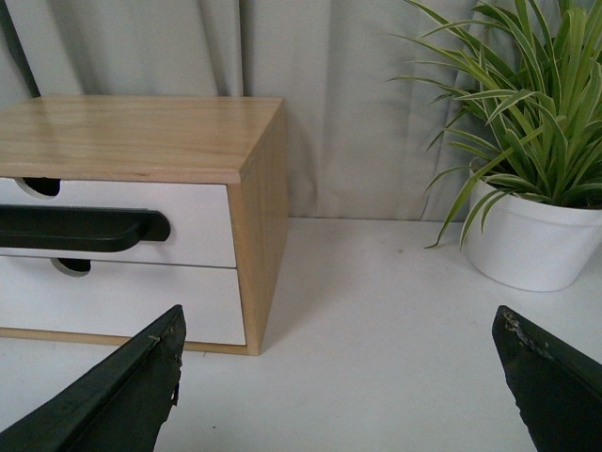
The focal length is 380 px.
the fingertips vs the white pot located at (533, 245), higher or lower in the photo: lower
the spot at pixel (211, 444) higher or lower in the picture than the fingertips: lower
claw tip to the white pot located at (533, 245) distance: 0.43 meters
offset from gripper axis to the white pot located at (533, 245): 0.26 meters right; 0.16 meters down
